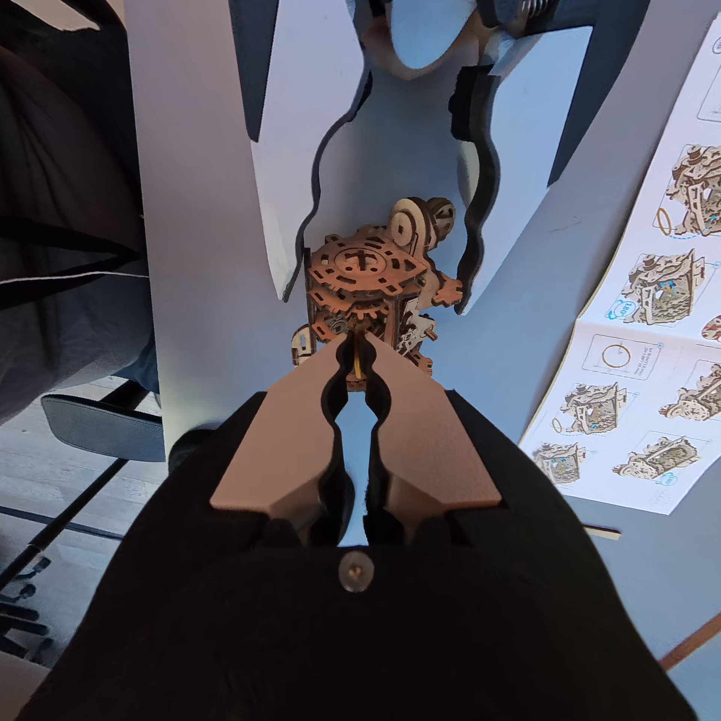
What distance is the spot at (152,552) from the camera at?
5.6 cm

What's the 3D distance the spot at (266,164) to the spot at (481,528)?
11.9 cm

What is the distance between the camera and the spot at (319,466)?
7.2 cm

Identify whichever of the spot at (266,164) and the spot at (481,528) lies farther from the camera.
The spot at (266,164)

The spot at (226,23) or the spot at (93,561): which one is nearer the camera?
The spot at (226,23)

Need depth of the spot at (655,484) from the camera.
25.1 cm

